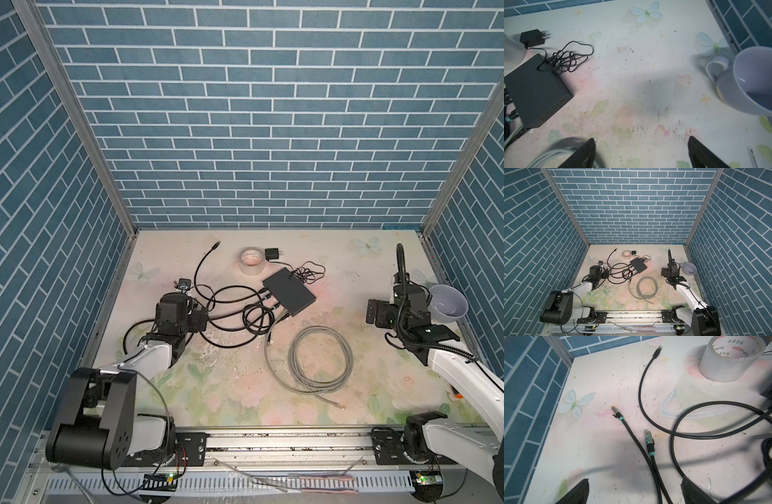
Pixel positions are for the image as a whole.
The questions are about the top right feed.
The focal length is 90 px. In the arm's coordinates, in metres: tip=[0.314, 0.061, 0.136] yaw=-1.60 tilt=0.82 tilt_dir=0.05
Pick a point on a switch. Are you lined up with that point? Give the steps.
Switch: at (532, 90)
Going straight down, the gripper lands at: (643, 132)
Error right in the image ≈ -0.265 m
Error up in the image ≈ 0.089 m
Image right, in the arm's axes = (cos(yaw), sin(yaw)) = (cos(-1.60), sin(-1.60)) = (-0.029, -1.000)
Image up, in the arm's axes = (-sin(yaw), cos(yaw)) = (1.000, -0.029)
Move = error right × image right + error up × image up = -0.265 × (-0.029, -1.000) + 0.089 × (1.000, -0.029) = (0.097, 0.262) m
Target = tip + move = (0.314, 0.061) + (0.097, 0.262) = (0.411, 0.323) m
Distance to move = √(0.097² + 0.262²) = 0.279 m
Lined up (within 0.02 m)? 0.279 ≥ 0.02, so no
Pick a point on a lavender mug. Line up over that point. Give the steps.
Lavender mug: at (750, 81)
Going straight down, the gripper lands at: (643, 132)
Error right in the image ≈ 0.252 m
Error up in the image ≈ 0.104 m
Image right, in the arm's axes = (cos(yaw), sin(yaw)) = (cos(-1.60), sin(-1.60)) = (-0.029, -1.000)
Image up, in the arm's axes = (-sin(yaw), cos(yaw)) = (1.000, -0.029)
Move = error right × image right + error up × image up = 0.252 × (-0.029, -1.000) + 0.104 × (1.000, -0.029) = (0.097, -0.255) m
Target = tip + move = (0.314, 0.061) + (0.097, -0.255) = (0.411, -0.194) m
Distance to move = √(0.097² + (-0.255)²) = 0.273 m
Lined up before the move (within 0.02 m)? 0.273 ≥ 0.02, so no
